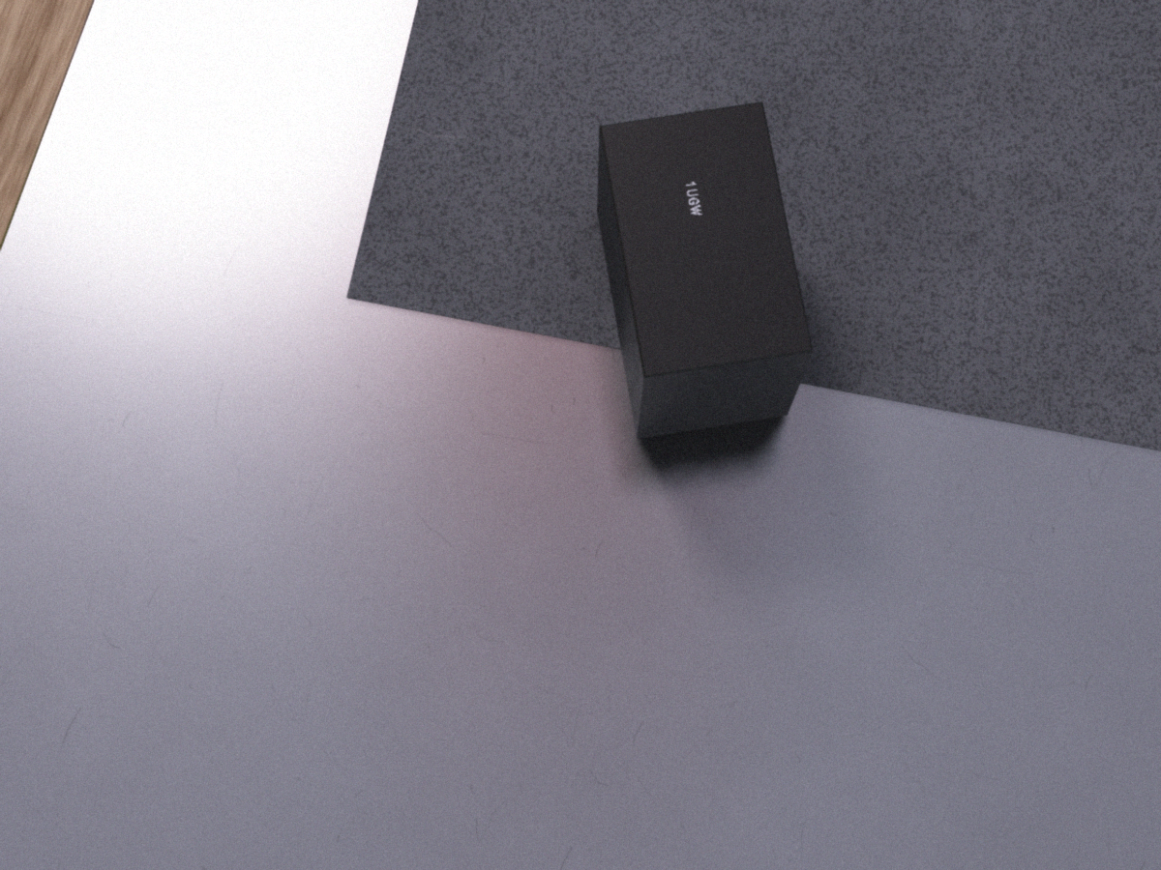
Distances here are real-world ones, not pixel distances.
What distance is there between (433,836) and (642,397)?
0.601 feet

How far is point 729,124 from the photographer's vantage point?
0.685m

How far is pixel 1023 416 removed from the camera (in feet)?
2.454

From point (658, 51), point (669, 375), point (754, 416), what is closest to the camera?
point (669, 375)

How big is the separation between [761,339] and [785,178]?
132 millimetres

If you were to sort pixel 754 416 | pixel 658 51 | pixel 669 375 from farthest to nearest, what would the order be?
pixel 658 51 > pixel 754 416 > pixel 669 375

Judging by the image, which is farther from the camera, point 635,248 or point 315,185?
point 315,185

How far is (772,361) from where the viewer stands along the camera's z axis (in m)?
0.667

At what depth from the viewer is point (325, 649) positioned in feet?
2.380

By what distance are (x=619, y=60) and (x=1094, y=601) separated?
0.959 feet

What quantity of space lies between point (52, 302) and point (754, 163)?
0.290m

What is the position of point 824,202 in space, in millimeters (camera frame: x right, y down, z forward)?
(100, -95, 771)

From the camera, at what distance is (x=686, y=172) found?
2.232 ft

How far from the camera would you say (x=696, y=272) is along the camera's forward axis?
67.1 cm

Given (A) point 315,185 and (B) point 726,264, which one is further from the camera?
(A) point 315,185

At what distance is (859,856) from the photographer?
2.316ft

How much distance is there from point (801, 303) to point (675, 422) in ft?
0.281

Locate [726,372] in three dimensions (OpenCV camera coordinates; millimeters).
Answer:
(52, -22, 672)

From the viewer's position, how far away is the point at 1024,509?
73.9 cm

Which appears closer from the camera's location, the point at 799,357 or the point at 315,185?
the point at 799,357

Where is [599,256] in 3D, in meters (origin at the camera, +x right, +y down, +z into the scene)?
(0.008, -0.072, 0.765)

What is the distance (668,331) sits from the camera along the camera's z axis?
66.5cm

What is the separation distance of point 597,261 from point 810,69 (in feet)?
0.403
